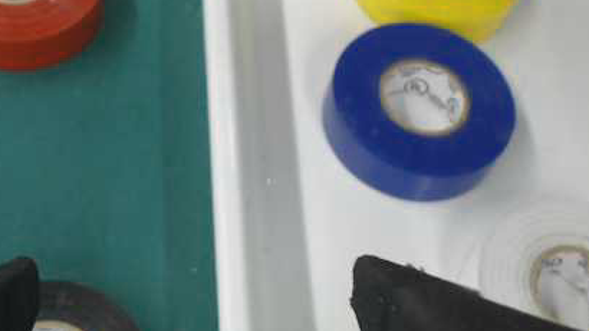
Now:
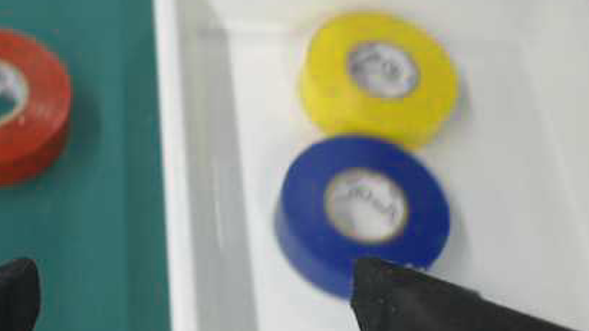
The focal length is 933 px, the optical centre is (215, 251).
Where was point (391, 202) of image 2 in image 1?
[450, 96]
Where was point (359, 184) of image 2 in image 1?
[416, 77]
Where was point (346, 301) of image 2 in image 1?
[399, 199]
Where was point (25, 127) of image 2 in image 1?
[55, 6]
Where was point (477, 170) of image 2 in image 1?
[541, 66]
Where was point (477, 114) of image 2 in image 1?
[541, 7]
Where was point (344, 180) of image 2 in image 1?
[399, 72]
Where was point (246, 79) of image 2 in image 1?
out of view
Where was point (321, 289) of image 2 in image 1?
[371, 186]
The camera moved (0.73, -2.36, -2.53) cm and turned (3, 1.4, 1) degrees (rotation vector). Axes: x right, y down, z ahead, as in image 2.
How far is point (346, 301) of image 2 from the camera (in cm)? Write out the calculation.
Same point in image 1: (399, 199)
Lens distortion: small
With the camera's turn undone = (399, 199) rotated by (-3, -1.4, -1) degrees = (375, 245)
Shift in y = 245 - 301 = -56 px
Pixels from centre = 245 - 251 = -6 px
Depth = (focal length * move down - pixels from centre * move ahead) / shift = (933 * (-2.36) - (-6) * (-2.53)) / (-56) = (-2201.88 - 15.18) / (-56) = -2217.06 / (-56) = 39.6 cm
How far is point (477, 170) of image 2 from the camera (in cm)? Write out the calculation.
Same point in image 1: (541, 66)
Lens distortion: small
With the camera's turn undone = (541, 66) rotated by (-3, -1.4, -1) degrees = (510, 112)
Shift in y = 112 - 170 = -58 px
Pixels from centre = 112 - 251 = -139 px
Depth = (focal length * move down - pixels from centre * move ahead) / shift = (933 * (-2.36) - (-139) * (-2.53)) / (-58) = (-2201.88 - 351.67) / (-58) = -2553.55 / (-58) = 44.0 cm
